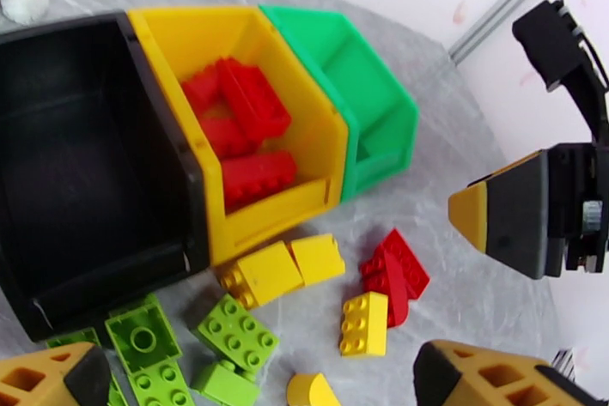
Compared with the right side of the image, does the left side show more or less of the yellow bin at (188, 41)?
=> more
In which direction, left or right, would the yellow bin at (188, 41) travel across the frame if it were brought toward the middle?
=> right
